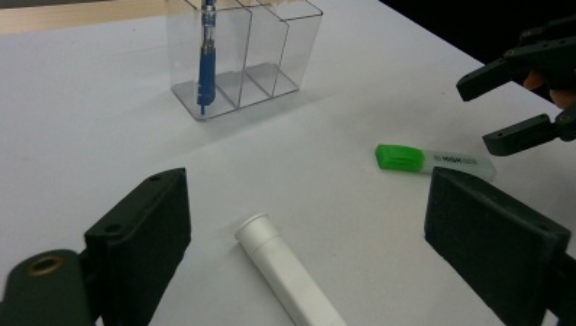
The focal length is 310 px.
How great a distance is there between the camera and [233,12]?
8.69 inches

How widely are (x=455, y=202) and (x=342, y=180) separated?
0.616 feet

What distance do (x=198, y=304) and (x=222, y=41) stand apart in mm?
181

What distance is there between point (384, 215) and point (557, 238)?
198 mm

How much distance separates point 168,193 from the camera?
8.1cm

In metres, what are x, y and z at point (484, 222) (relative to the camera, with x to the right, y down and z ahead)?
(0.047, 0.014, 0.075)

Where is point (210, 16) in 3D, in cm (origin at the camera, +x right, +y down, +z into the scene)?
(-5.3, -10.0, 21.2)

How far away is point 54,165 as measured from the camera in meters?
0.22

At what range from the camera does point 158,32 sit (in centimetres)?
36.3

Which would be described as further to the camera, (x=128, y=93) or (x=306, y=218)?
(x=128, y=93)

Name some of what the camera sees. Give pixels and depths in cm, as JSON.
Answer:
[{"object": "white tube", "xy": [288, 277], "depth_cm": 18.2}]

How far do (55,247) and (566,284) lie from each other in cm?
23.0

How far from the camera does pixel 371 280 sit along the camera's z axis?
216 mm

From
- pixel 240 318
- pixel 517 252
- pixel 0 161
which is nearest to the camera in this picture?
pixel 517 252

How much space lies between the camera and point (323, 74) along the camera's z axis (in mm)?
379

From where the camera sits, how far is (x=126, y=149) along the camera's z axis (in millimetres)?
242

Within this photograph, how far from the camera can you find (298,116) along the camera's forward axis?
0.32 meters
